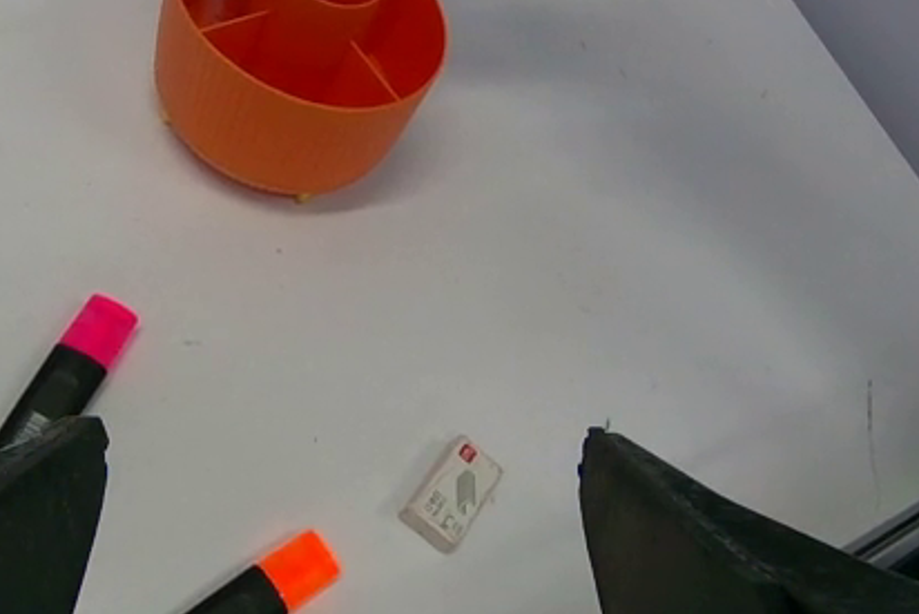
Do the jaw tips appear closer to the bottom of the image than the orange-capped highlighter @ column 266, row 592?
no
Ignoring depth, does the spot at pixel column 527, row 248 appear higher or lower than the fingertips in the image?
higher
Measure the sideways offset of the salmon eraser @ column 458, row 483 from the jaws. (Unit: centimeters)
5.0 right
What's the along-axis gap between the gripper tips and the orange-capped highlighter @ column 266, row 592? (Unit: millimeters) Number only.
79
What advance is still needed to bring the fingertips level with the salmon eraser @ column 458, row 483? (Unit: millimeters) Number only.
155
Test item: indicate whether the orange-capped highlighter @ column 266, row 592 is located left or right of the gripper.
left
